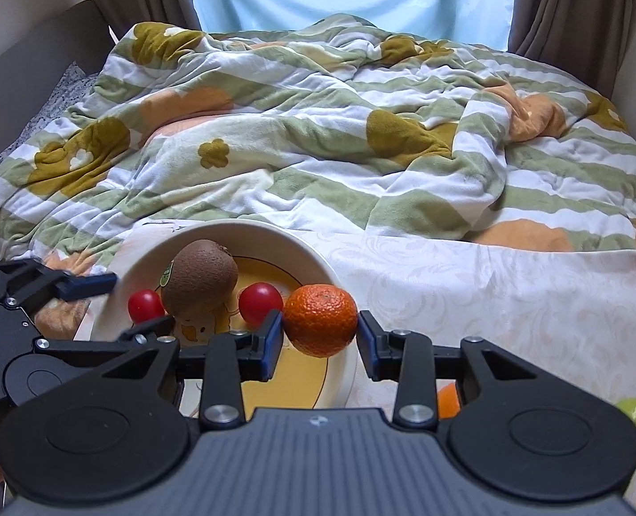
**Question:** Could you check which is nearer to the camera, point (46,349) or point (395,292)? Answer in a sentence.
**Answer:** Between point (46,349) and point (395,292), the one more in the foreground is point (46,349).

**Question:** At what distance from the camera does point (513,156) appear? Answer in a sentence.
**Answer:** The depth of point (513,156) is 22 in.

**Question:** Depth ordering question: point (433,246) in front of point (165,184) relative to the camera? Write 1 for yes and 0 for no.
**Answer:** 1

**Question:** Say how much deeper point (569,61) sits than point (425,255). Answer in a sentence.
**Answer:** Compared with point (425,255), point (569,61) is farther from the lens by 20 in.

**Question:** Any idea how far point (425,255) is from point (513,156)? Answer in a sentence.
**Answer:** Measured point to point, point (425,255) and point (513,156) are 18 in apart.

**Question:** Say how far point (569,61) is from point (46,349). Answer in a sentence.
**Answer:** A straight line from point (569,61) to point (46,349) would be 57 in long.

